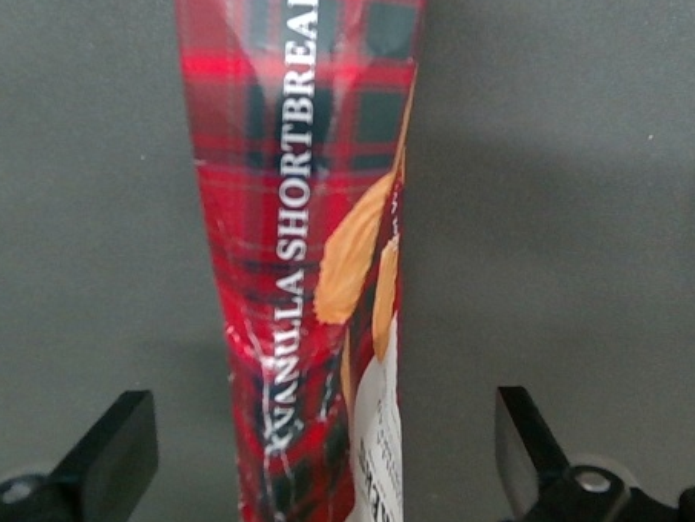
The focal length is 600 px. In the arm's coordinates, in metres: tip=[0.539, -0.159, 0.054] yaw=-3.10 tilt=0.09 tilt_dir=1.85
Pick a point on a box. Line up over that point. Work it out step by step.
Box: pixel (309, 197)
Where the gripper would land: (326, 317)
Gap right in the picture ≈ 0.003 m
Gap up in the picture ≈ 0.072 m
Picture right, in the arm's axes = (cos(yaw), sin(yaw)) = (cos(-3.10), sin(-3.10)) = (-0.999, -0.042)
Picture up, in the arm's axes = (-sin(yaw), cos(yaw)) = (0.042, -0.999)
Move = gap right × picture right + gap up × picture up = 0.003 × (-0.999, -0.042) + 0.072 × (0.042, -0.999) = (0.000, -0.072) m
Goal = tip + move = (0.539, -0.159) + (0.000, -0.072) = (0.539, -0.231) m
Length of the move = √(0.000² + (-0.072)²) = 0.072 m
Lined up before the move (within 0.02 m)? 0.072 ≥ 0.02, so no
